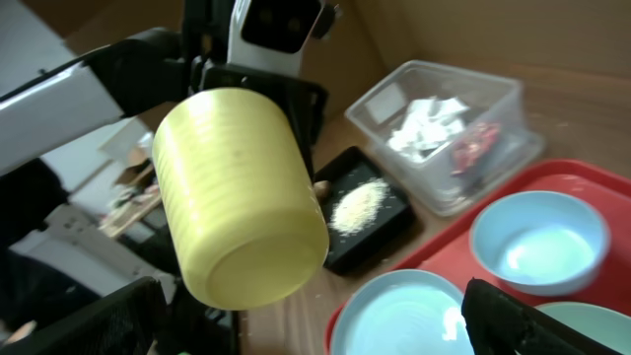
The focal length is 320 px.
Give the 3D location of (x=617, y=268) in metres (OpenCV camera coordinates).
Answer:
(0.300, 0.091, 0.312)

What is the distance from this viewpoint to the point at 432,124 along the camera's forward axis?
0.608 meters

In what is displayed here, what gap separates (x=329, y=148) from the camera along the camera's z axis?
2.794 feet

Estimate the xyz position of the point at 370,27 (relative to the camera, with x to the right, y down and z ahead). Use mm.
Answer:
(163, -420, 896)

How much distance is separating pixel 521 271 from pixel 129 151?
250.6 centimetres

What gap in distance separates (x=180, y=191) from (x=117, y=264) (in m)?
0.381

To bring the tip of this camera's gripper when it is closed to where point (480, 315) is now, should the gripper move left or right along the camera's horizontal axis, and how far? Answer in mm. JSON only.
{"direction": "right", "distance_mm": 46}

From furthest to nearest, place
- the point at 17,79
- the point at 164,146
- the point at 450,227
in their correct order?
1. the point at 17,79
2. the point at 450,227
3. the point at 164,146

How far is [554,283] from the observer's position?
0.297 meters

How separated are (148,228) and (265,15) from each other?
2702 mm

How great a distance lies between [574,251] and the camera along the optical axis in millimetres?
339

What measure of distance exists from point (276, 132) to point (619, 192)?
0.418 m

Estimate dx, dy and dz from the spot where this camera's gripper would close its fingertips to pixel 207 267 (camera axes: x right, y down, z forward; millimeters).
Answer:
(-36, -3, 15)

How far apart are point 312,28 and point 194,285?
161mm

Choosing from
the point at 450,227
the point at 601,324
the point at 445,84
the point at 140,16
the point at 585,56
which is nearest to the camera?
the point at 601,324

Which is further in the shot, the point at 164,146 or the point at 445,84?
the point at 445,84

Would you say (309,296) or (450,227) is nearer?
(450,227)

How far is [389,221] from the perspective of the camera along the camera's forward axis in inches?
19.25

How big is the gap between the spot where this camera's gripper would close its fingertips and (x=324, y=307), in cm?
43.6

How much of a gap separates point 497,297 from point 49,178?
47.3 cm

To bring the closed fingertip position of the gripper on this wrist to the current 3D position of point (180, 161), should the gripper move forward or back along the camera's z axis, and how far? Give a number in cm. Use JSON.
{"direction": "forward", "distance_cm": 3.2}

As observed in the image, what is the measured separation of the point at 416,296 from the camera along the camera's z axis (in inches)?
16.01

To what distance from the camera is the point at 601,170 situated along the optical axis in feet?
1.212

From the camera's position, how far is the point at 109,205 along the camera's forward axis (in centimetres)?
232.7

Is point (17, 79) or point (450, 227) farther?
point (17, 79)

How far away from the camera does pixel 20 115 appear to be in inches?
10.87

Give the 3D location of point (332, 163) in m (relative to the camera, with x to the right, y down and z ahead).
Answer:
(0.045, -0.030, 0.717)
